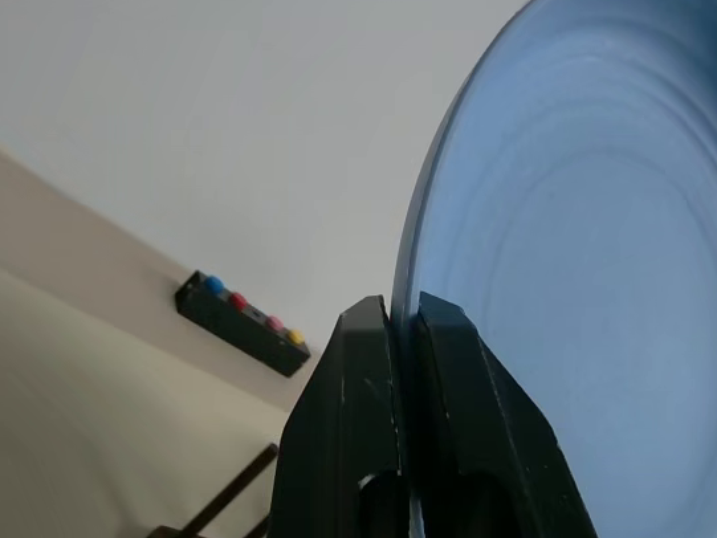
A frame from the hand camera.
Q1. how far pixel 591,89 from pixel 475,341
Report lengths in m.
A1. Straight line: 0.101 m.

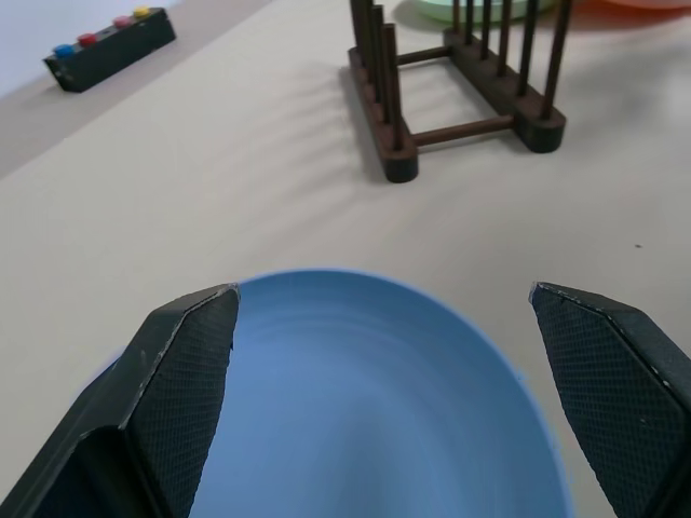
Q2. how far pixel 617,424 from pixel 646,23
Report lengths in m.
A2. Straight line: 0.466 m.

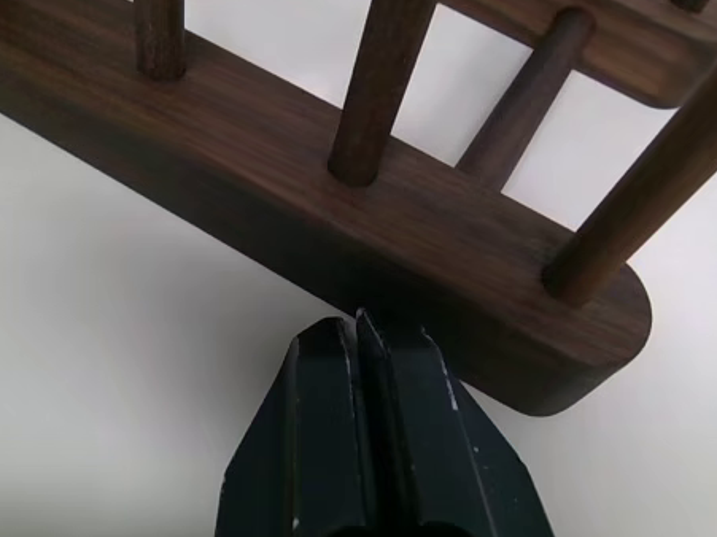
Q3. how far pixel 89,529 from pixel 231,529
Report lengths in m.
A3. Straight line: 0.036 m.

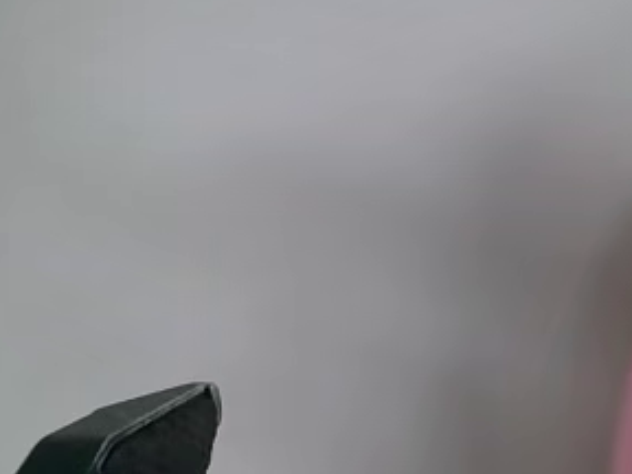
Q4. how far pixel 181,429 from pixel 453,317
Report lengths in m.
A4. Straight line: 0.110 m.

